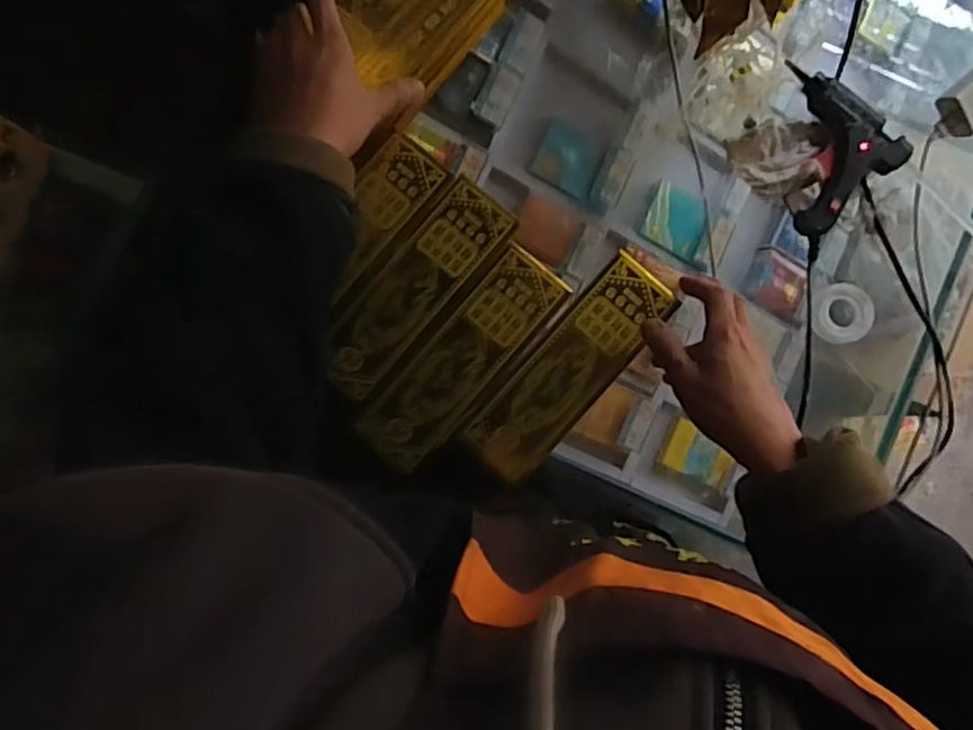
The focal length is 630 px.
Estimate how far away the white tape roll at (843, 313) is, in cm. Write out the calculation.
Edges: (813, 311), (875, 311)
Actual size ≈ 5.2 cm
Size in pixels = 875 - 813 = 62 px
Distance = focal length * actual size / size in pixels = 630 * 5.2 / 62 = 52.8 cm
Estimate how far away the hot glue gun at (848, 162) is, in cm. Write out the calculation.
Edges: (821, 72), (821, 237)
Actual size ≈ 13.6 cm
Size in pixels = 237 - 72 = 165 px
Distance = focal length * actual size / size in pixels = 630 * 13.6 / 165 = 51.9 cm
